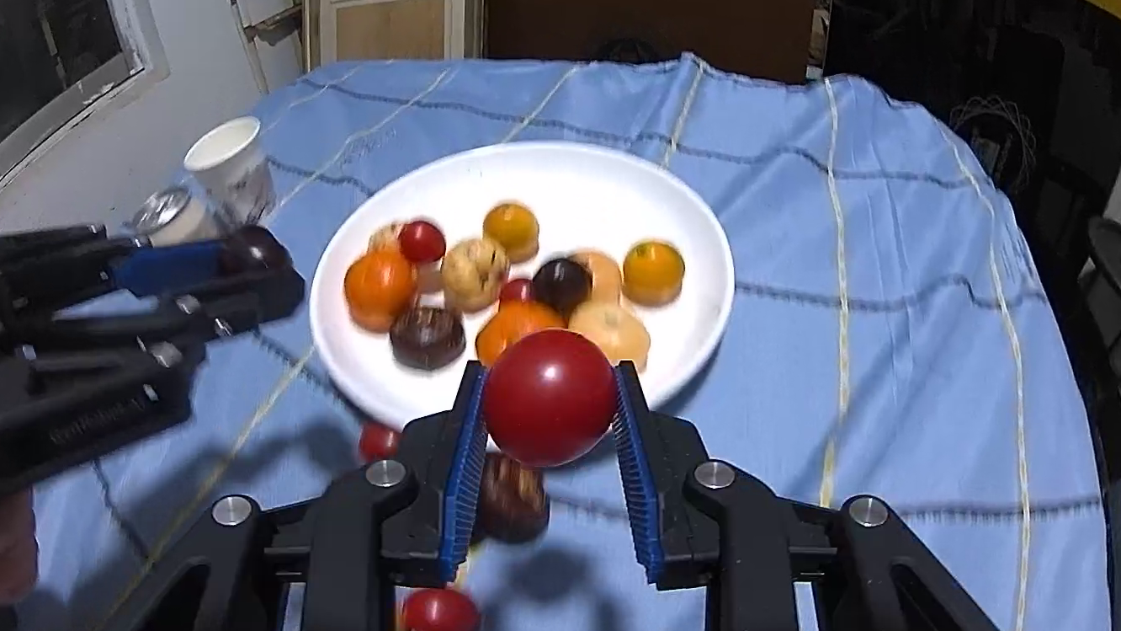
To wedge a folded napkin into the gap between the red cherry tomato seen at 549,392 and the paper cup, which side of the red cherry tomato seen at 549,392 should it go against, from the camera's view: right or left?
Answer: Left.
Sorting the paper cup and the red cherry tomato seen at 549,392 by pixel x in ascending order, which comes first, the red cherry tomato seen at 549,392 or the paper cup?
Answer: The paper cup.
